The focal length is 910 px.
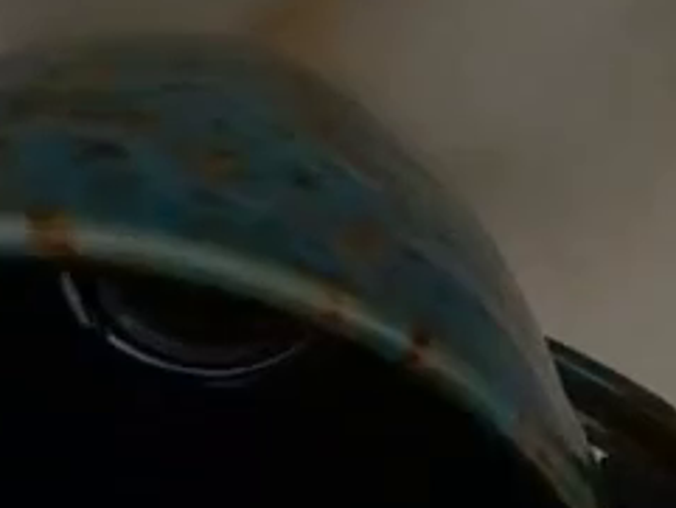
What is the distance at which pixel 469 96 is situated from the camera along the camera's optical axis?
0.583 ft

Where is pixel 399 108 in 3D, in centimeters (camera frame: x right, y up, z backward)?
(1.2, 2.8, -17.7)

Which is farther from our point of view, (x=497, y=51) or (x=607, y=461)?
(x=497, y=51)

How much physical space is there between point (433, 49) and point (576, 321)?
73mm

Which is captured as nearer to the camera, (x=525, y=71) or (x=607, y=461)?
(x=607, y=461)

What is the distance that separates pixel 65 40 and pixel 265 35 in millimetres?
33

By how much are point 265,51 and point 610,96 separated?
0.225 feet

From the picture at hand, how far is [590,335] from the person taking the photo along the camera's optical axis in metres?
0.208

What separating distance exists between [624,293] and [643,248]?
12mm

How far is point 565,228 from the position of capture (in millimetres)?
195

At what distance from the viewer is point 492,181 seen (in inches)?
7.35

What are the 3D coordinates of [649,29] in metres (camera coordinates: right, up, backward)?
(0.061, 0.044, -0.176)

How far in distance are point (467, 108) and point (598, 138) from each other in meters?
0.030

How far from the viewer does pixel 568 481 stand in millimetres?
68

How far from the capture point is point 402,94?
6.92 inches

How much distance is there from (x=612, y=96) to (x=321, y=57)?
5.9cm

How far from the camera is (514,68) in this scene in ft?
0.580

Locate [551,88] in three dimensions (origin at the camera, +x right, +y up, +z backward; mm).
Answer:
(42, 33, -179)

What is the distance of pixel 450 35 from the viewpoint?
17.2 cm

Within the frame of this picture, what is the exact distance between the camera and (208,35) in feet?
0.546
